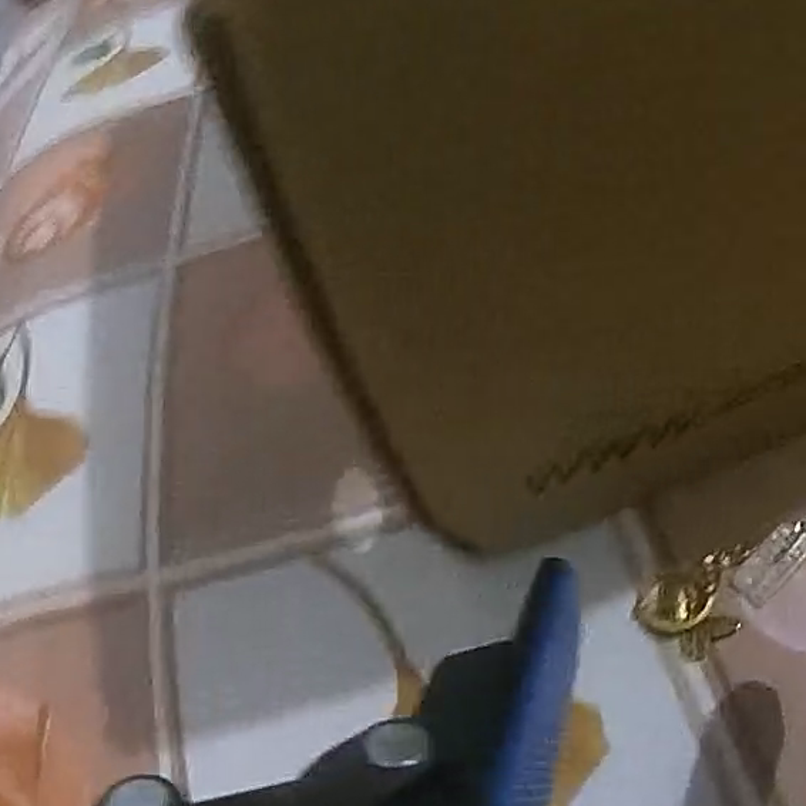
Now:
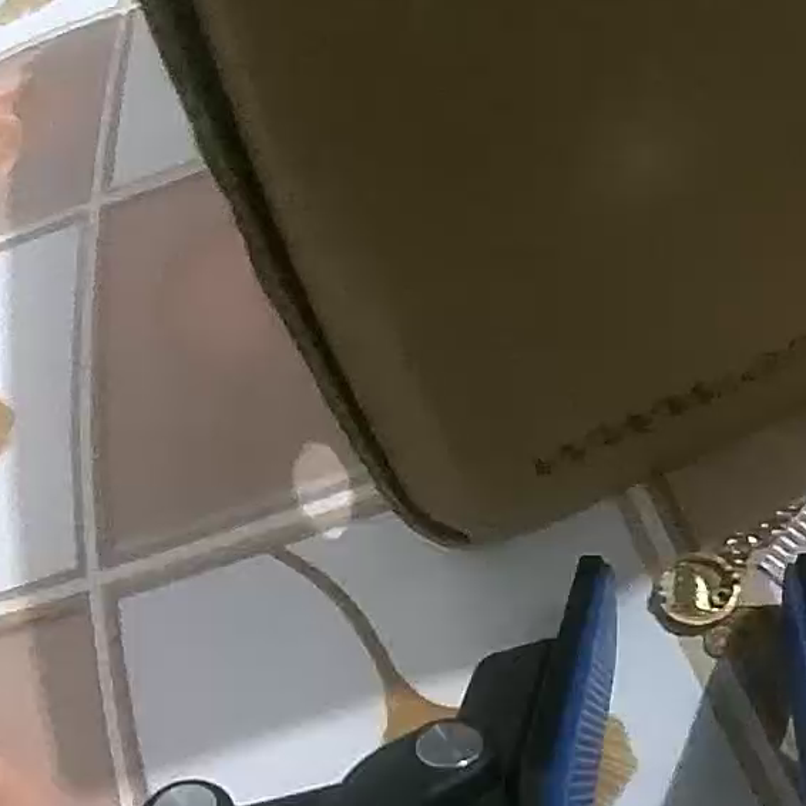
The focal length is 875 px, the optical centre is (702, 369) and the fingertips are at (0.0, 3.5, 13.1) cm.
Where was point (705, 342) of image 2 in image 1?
[683, 380]
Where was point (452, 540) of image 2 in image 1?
[464, 551]
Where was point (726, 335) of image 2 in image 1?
[691, 371]
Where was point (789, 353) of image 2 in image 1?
[762, 392]
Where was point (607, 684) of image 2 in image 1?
[565, 686]
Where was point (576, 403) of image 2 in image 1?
[568, 433]
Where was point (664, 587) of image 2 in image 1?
[647, 598]
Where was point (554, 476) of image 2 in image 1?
[546, 495]
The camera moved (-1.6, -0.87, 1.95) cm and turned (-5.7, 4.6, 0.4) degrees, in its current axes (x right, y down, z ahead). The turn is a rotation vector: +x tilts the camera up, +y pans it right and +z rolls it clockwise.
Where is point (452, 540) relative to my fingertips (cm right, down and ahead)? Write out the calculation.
Match in image 1: (464, 551)
Lens distortion: small
Without the rotation = (464, 551) rotated by (5.7, -4.6, -0.4) degrees = (392, 467)
Parallax in y = 467 - 540 = -73 px
Pixels from centre = 467 - 369 = 98 px
Depth = (focal length * move down - pixels from centre * move ahead) / parallax = (875 * (-0.87) - 98 * 1.95) / (-73) = (-761.25 - 191.1) / (-73) = -952.35 / (-73) = 13.0 cm
Right of the camera ≈ -3.9 cm
Down from the camera ≈ 2.6 cm
Offset = (right, down, depth) - fingertips = (-3.9, 2.6, 13.0) - (0.0, 3.5, 13.1) = (-3.9, -0.9, -0.1) cm
Would closing now pinch that exact spot? maybe
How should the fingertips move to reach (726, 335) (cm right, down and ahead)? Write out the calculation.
Match in image 1: (691, 371)
Lens distortion: small
Without the rotation = (691, 371) rotated by (5.7, -4.6, -0.4) degrees = (620, 284)
Parallax in x = 620 - 726 = -106 px
Pixels from centre = 620 - 702 = -82 px
Depth = (focal length * move right - pixels from centre * move ahead) / parallax = (875 * (-1.6) - (-82) * 1.95) / (-106) = (-1400 - (-159.9)) / (-106) = -1240.1 / (-106) = 11.7 cm
Right of the camera = (x - centre x) * depth / focal length = (726 - 702) * 11.7 / 875 = 0.3 cm
Down from the camera = (y - centre y) * depth / focal length = (335 - 369) * 11.7 / 875 = -0.5 cm
Offset = (right, down, depth) - fingertips = (0.3, -0.5, 11.7) - (0.0, 3.5, 13.1) = (0.3, -4.0, -1.4) cm
Would closing now pinch that exact spot? no
